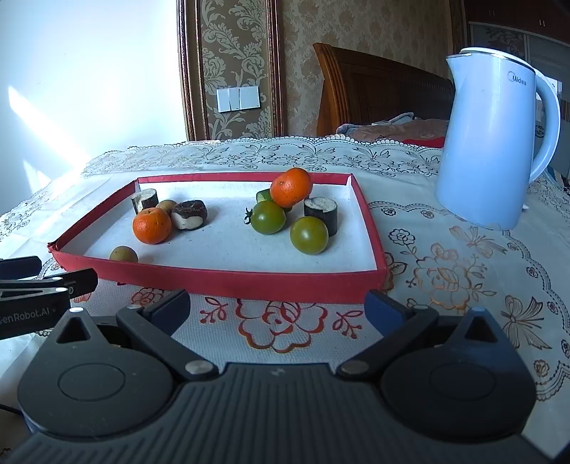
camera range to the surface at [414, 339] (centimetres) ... 6.5
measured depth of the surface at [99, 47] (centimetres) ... 58.5
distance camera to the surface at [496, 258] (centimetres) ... 20.8
